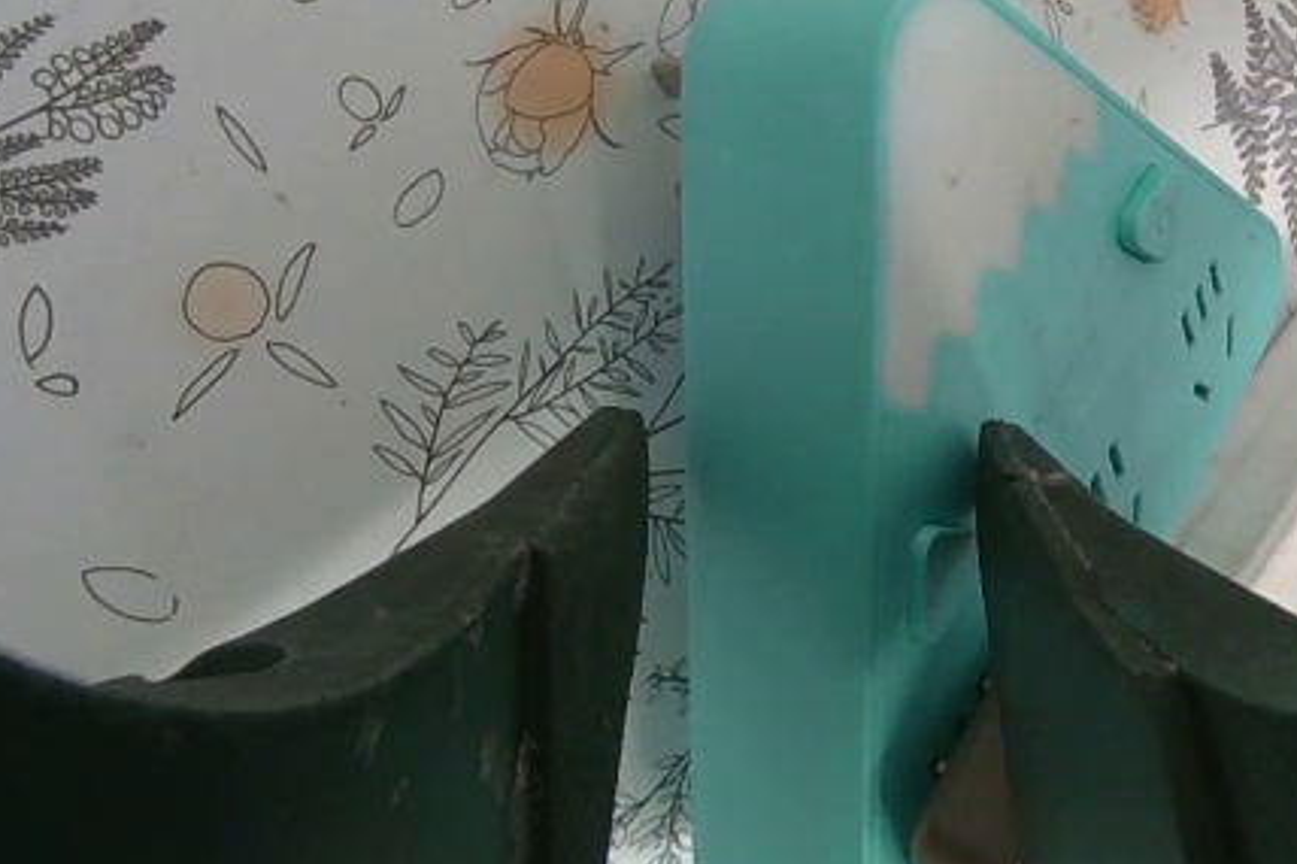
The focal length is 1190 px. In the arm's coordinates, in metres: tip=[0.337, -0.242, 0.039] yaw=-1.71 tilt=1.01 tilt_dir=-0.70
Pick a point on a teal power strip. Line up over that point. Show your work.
Teal power strip: at (837, 471)
Where the gripper would land: (804, 440)
Error right in the image ~ -0.006 m (as if seen from straight overhead; perspective puts the point's pixel right of the landing spot)
Error up in the image ~ -0.001 m
Image right, in the arm's axes = (cos(yaw), sin(yaw)) = (cos(-1.71), sin(-1.71)) = (-0.139, -0.990)
Image up, in the arm's axes = (-sin(yaw), cos(yaw)) = (0.990, -0.139)
Move = error right * image right + error up * image up = -0.006 * (-0.139, -0.990) + (-0.001) * (0.990, -0.139) = (0.000, 0.006) m
Goal = tip + move = (0.337, -0.242) + (0.000, 0.006) = (0.337, -0.236) m
Distance to move = sqrt(0.000**2 + 0.006**2) = 0.006 m
Already lined up (within 0.02 m)? 0.006 < 0.02, so yes
